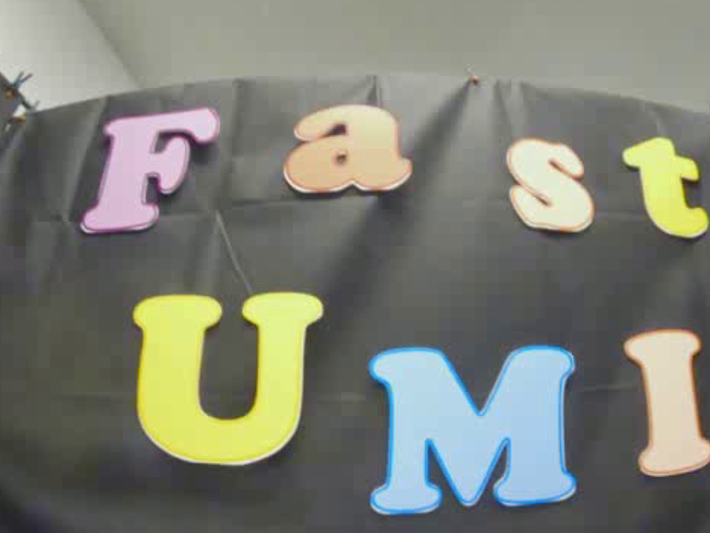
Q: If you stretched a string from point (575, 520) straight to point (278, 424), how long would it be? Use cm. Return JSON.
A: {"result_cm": 57.6}
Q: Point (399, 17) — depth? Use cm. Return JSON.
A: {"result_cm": 217.0}
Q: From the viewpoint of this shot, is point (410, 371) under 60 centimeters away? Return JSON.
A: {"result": false}
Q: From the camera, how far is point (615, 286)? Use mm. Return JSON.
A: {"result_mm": 855}
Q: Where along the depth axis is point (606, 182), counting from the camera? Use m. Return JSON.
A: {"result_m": 0.937}
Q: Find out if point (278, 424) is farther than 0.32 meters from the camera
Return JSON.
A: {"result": true}
